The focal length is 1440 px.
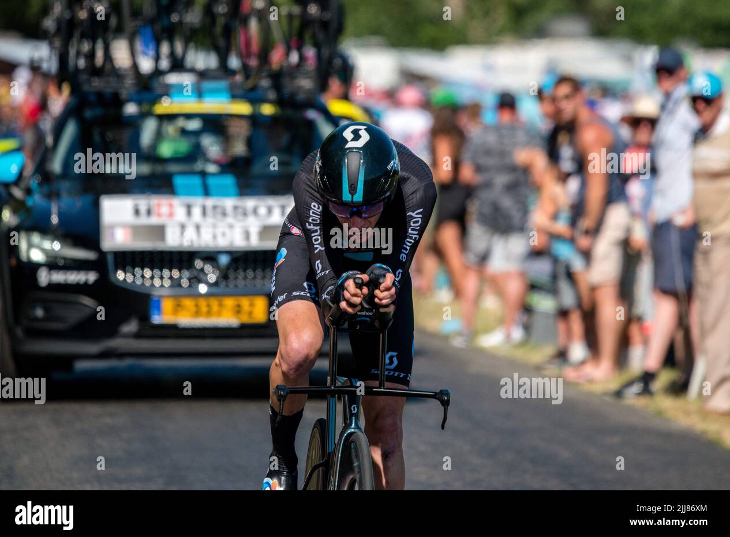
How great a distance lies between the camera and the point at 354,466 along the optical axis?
481cm

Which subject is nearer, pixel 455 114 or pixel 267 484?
pixel 267 484

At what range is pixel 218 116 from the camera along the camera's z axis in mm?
10323

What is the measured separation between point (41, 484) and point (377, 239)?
2.80 m

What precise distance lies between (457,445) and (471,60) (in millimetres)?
28460

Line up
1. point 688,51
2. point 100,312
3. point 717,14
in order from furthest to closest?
point 717,14, point 688,51, point 100,312

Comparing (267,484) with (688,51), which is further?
(688,51)

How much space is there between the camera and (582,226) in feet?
36.5

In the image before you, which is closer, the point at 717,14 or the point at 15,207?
the point at 15,207

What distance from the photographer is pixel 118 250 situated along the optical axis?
9.22m

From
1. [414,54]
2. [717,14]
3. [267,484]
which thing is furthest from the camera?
[717,14]

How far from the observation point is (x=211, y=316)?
9170 mm

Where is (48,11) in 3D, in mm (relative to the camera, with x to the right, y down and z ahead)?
(-2781, -2254, 12621)

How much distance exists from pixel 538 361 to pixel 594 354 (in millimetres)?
710

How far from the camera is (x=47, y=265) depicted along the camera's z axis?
917 cm

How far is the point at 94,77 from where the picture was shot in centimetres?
1130

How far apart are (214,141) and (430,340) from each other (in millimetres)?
3760

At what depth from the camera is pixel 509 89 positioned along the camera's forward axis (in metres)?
29.4

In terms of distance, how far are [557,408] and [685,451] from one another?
1.63 meters

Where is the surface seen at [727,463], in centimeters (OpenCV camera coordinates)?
(205, 110, 813)

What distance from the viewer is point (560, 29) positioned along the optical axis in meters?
36.8

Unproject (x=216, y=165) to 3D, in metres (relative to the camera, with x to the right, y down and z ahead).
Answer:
(-1.03, -0.72, 10.02)
